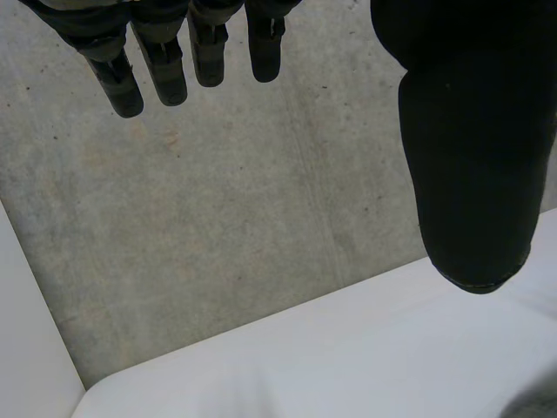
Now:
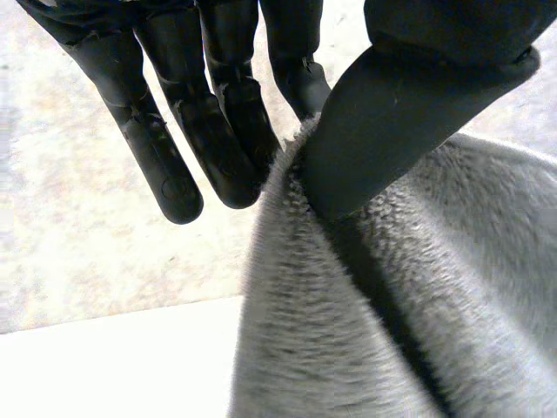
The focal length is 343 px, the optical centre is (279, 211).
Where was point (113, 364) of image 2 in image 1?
[213, 391]
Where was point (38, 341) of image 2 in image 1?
[140, 378]
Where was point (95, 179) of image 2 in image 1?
[154, 220]
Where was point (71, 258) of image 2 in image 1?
[149, 296]
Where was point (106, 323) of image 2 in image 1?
[193, 350]
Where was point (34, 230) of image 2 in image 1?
[112, 278]
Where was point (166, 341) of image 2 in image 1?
[254, 360]
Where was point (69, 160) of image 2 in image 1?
[127, 208]
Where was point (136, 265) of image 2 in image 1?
[207, 291]
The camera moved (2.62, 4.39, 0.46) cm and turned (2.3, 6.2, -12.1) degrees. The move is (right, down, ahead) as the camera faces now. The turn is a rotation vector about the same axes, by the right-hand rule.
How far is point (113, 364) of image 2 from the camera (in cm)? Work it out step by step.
Same point in image 1: (213, 391)
Lens distortion: small
Corrected for the turn = (213, 391) rotated by (-2.3, -6.2, 12.1) degrees = (132, 392)
Shift in y = 392 − 364 = 28 px
Pixels from centre = 392 − 211 = 181 px
Depth = (focal length × move down − pixels from centre × move ahead) ÷ shift = (343 × 4.39 − 181 × 0.46) ÷ 28 = (1505.77 − 83.26) ÷ 28 = 1422.51 ÷ 28 = 50.8 cm
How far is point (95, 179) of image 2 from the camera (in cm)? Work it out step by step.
Same point in image 1: (154, 220)
Lens distortion: small
Corrected for the turn = (154, 220) rotated by (-2.3, -6.2, 12.1) degrees = (110, 203)
Shift in y = 203 − 179 = 24 px
Pixels from centre = 203 − 211 = -8 px
Depth = (focal length × move down − pixels from centre × move ahead) ÷ shift = (343 × 4.39 − (-8) × 0.46) ÷ 24 = (1505.77 − (-3.68)) ÷ 24 = 1509.45 ÷ 24 = 62.9 cm
